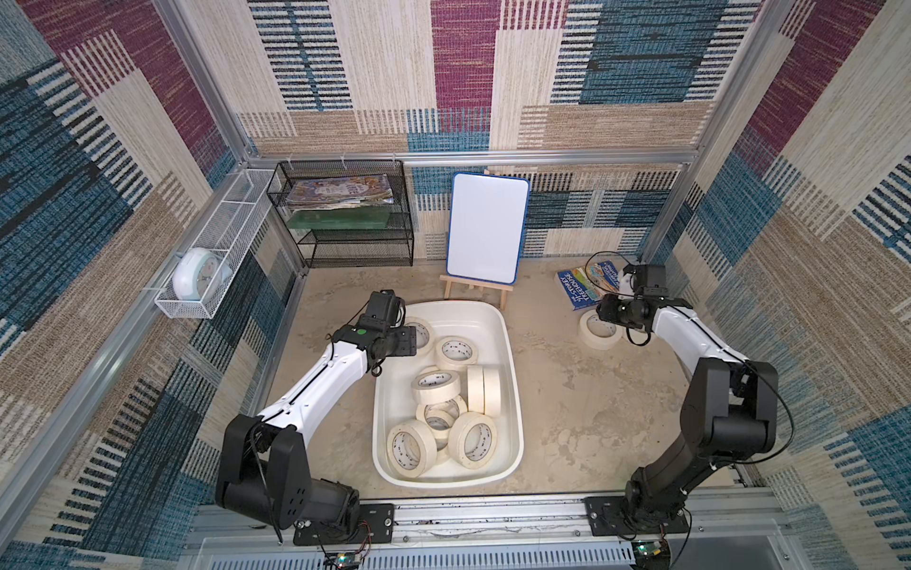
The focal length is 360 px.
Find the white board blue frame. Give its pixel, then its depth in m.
(487, 221), 1.013 m
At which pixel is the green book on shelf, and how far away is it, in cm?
(311, 217), 101.2 cm
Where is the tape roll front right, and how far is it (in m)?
(472, 438), 0.848 m
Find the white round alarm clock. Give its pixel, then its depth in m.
(198, 274), 0.634 m
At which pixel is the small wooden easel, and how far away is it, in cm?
(504, 288), 105.4 cm
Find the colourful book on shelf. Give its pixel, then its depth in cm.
(311, 192), 85.7 cm
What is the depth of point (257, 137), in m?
0.928
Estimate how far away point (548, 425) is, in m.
0.879
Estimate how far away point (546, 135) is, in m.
0.944
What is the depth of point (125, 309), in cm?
61.3
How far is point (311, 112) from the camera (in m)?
0.878
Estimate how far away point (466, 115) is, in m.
0.902
